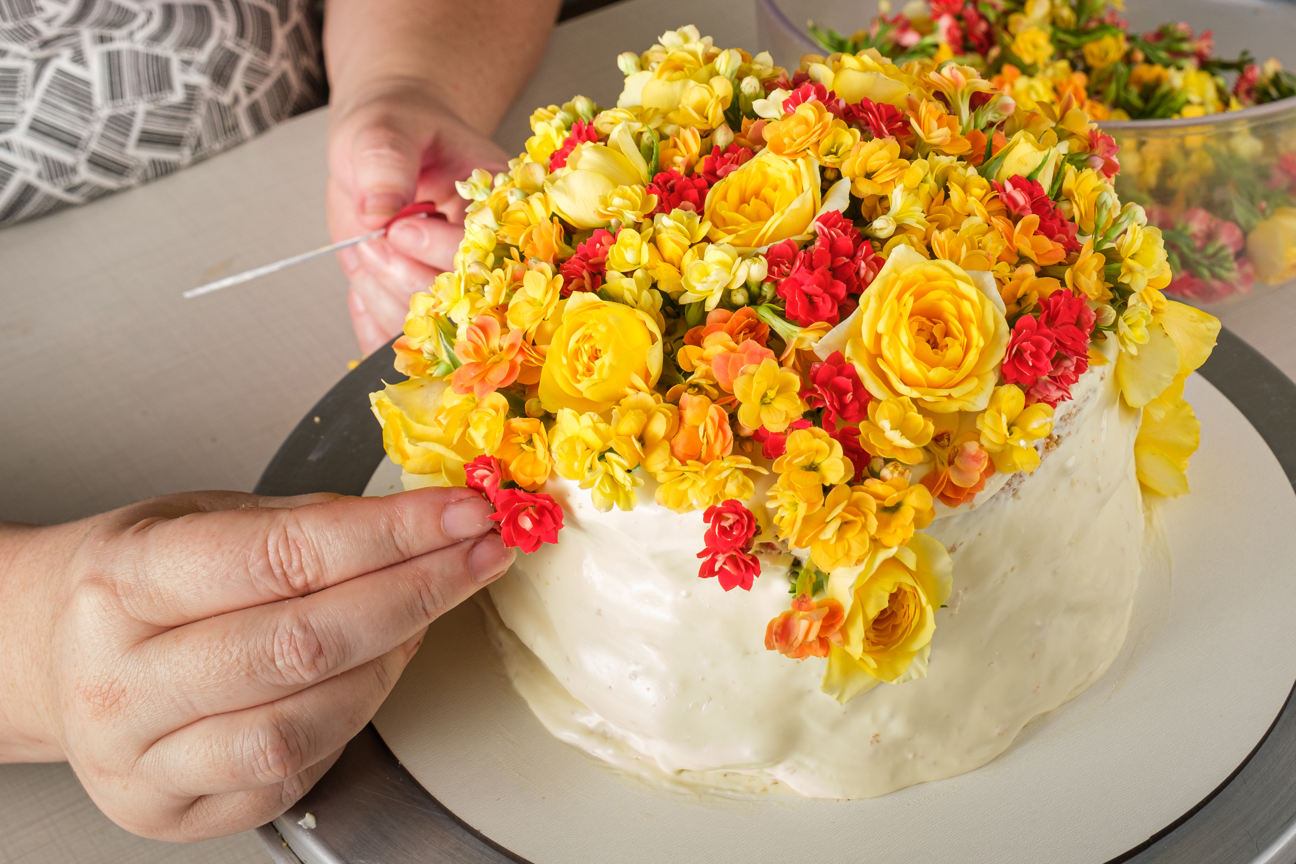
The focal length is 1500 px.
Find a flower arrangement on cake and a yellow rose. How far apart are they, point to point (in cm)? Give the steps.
Flower arrangement on cake: pixel (793, 325), depth ≈ 36.4 cm
Yellow rose: pixel (889, 618), depth ≈ 37.1 cm
Offset in the image plane ≈ 7.6 cm
Depth offset = 37.1 - 36.4 = 0.7 cm
Distance = sqrt(offset in the image plane^2 + depth offset^2) = sqrt(7.6^2 + 0.7^2) = 7.6 cm
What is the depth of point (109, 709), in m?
0.395
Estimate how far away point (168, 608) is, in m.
0.394
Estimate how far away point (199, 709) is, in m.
0.389
